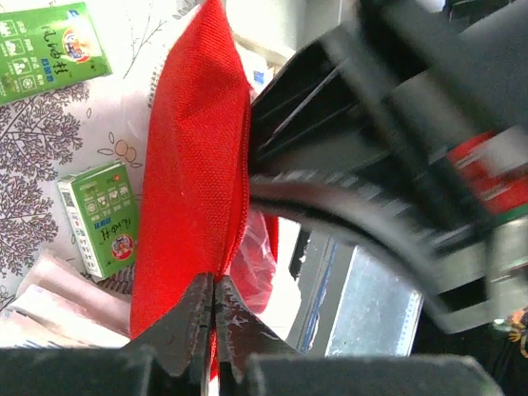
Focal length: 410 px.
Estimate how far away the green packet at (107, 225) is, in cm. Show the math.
Physical size ~ 6.1 cm
Endpoints: (89, 170), (122, 269)
Size in the image = sqrt((122 - 89)**2 + (269 - 170)**2) = 104 px
Distance = focal length * physical size / size in the image = 410 * 6.1 / 104 = 24.0 cm
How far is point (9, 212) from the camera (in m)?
0.20
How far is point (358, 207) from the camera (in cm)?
11.2
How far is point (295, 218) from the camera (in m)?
0.16
